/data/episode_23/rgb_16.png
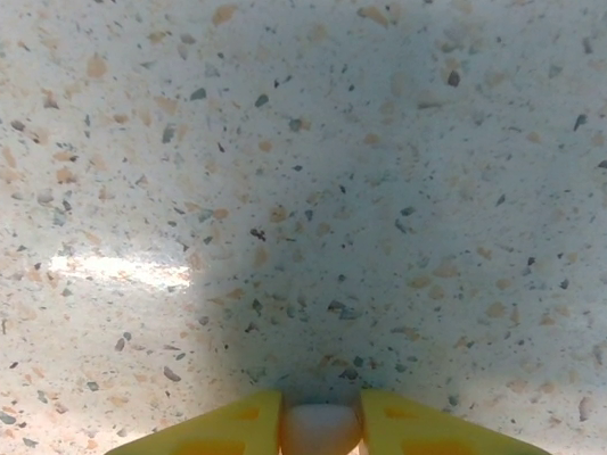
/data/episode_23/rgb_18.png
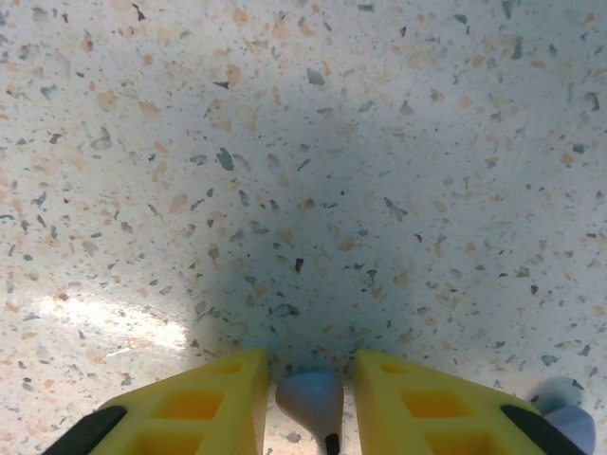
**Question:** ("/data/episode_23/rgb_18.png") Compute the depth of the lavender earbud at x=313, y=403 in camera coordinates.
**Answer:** 0.086 meters

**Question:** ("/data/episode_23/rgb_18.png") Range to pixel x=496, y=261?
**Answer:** 0.091 meters

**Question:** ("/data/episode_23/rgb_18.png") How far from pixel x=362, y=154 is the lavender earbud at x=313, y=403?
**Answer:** 0.059 meters

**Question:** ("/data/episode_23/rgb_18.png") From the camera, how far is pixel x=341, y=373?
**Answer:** 0.095 meters

